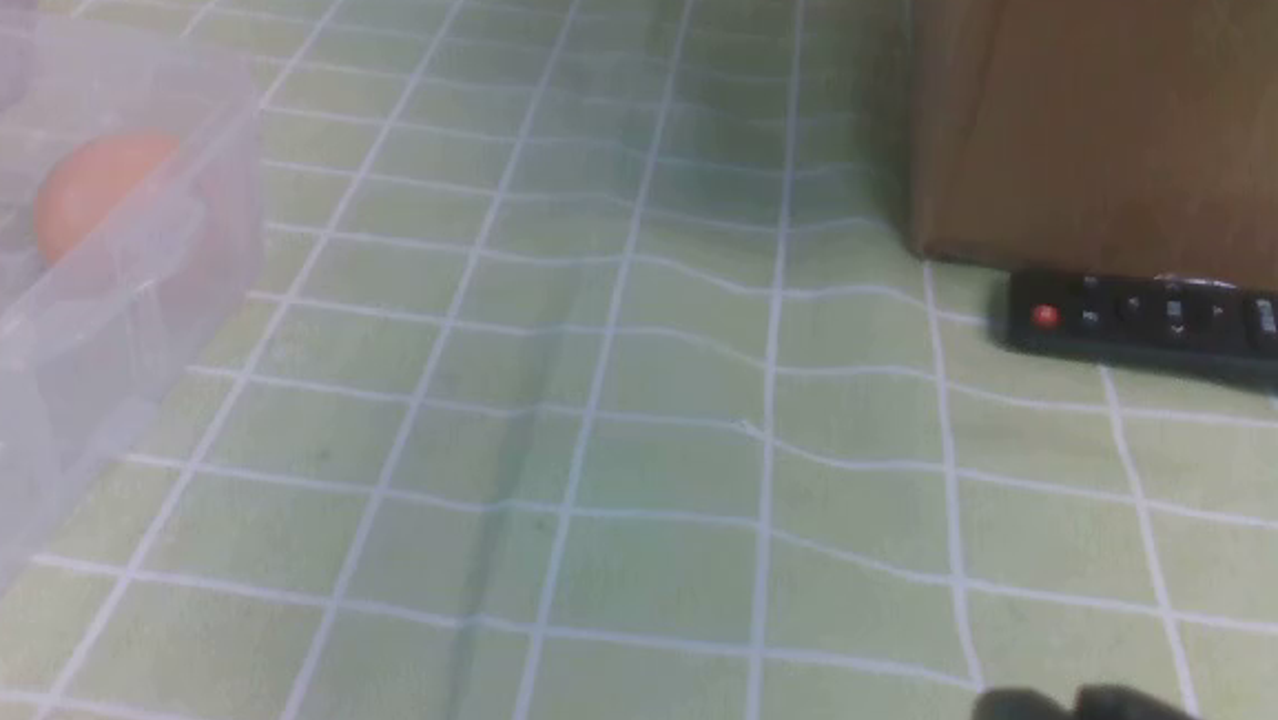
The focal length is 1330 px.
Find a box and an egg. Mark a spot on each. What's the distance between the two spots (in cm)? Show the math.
Box: at (1097, 118), depth: about 37.5 cm
Egg: at (109, 167), depth: about 35.7 cm
Difference in the image plane: about 26.9 cm
Depth difference = 37.5 - 35.7 = 1.8 cm
Distance = sqrt(difference in the image plane^2 + depth difference^2) = sqrt(26.9^2 + 1.8^2) = 27.0 cm
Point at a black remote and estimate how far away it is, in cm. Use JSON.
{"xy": [1186, 326], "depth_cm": 38.1}
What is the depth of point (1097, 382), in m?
0.374
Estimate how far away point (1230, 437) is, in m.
0.358
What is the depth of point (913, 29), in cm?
54.1
